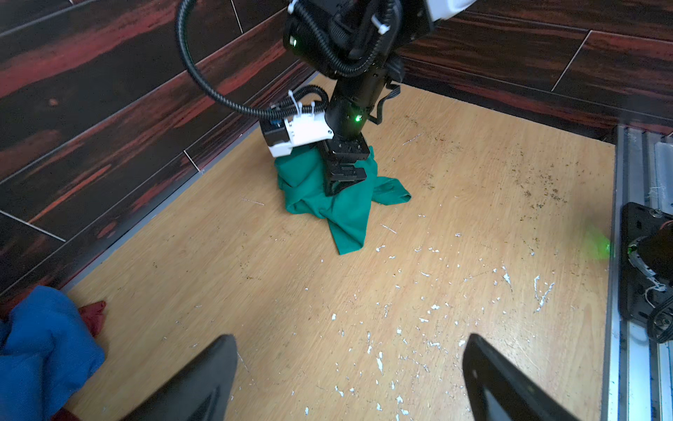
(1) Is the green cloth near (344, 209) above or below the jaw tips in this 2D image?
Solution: above
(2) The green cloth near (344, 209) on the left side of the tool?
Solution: no
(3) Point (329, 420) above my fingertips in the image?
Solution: no
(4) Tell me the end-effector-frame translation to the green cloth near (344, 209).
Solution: right: 0.5 inches, then down: 3.5 inches, then forward: 11.6 inches
